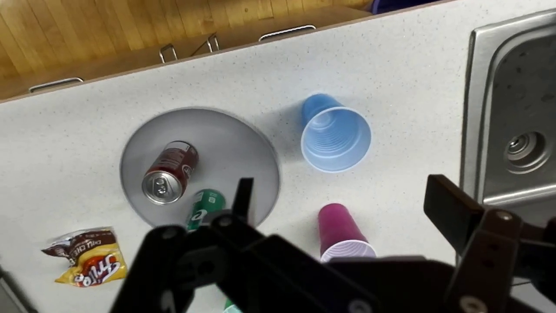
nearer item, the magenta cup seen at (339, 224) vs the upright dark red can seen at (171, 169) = upright dark red can
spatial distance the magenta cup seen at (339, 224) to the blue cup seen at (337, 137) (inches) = 5.9
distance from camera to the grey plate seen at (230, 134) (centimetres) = 51.0
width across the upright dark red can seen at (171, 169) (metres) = 0.054
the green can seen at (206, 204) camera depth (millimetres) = 512
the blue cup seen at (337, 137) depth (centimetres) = 47.5
